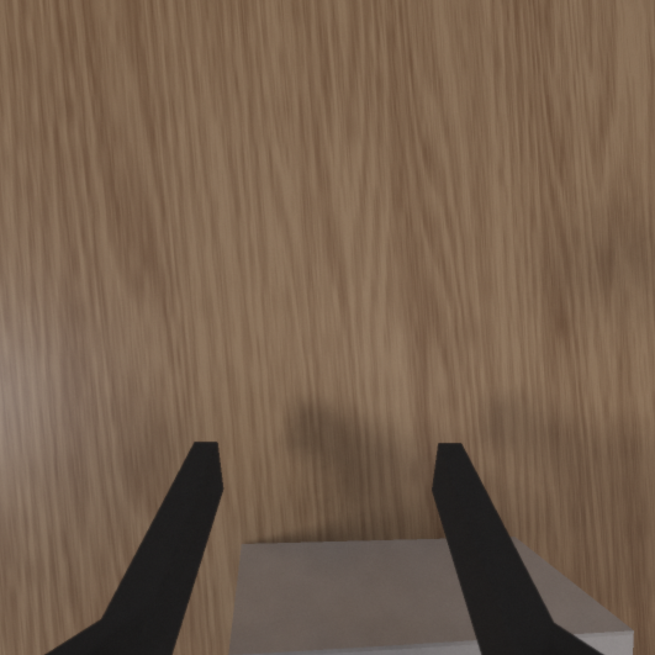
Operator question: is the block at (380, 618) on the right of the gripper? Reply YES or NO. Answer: YES
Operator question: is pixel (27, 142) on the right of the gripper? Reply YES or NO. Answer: NO
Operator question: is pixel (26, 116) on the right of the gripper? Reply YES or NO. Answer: NO
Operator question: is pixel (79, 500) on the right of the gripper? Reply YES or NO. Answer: NO
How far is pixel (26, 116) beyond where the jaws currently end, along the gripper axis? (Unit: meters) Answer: Something like 0.067 m.
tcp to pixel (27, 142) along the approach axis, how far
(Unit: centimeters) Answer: Still 6.3 cm.
